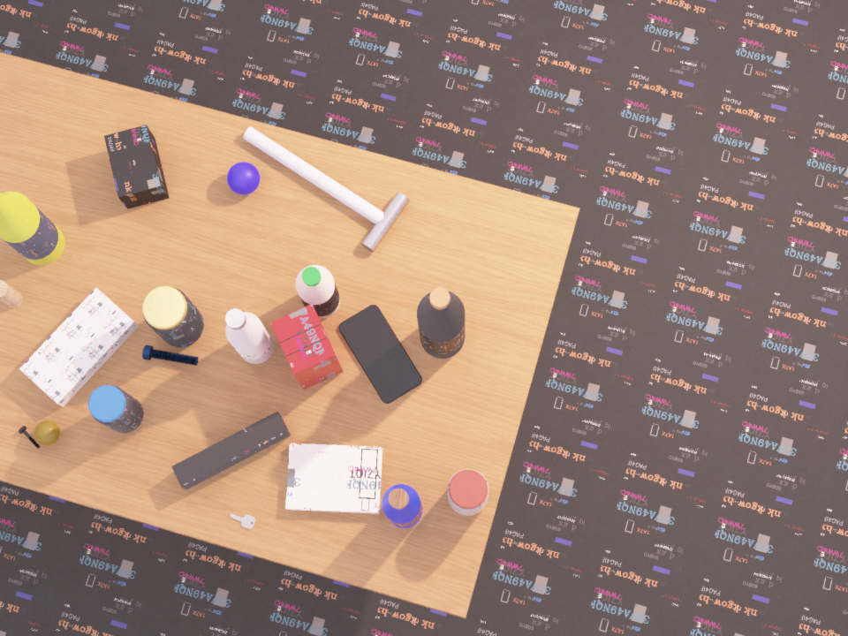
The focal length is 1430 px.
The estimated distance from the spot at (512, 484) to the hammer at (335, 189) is 0.84 m.
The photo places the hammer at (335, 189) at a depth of 2.45 m.
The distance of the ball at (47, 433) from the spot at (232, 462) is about 0.31 m.
